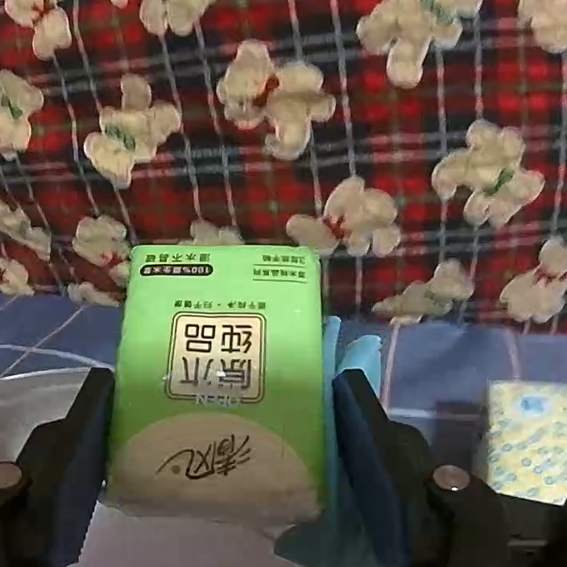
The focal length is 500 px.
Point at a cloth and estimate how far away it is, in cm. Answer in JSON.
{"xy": [479, 0], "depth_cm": 23.1}
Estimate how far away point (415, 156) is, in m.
0.290
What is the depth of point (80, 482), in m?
0.084
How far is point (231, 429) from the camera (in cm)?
10.0
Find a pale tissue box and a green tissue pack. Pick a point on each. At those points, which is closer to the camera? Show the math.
Pale tissue box: at (555, 440), depth ≈ 17.2 cm
Green tissue pack: at (219, 403), depth ≈ 10.3 cm
Compare the depths: 10.3 < 17.2
Answer: green tissue pack
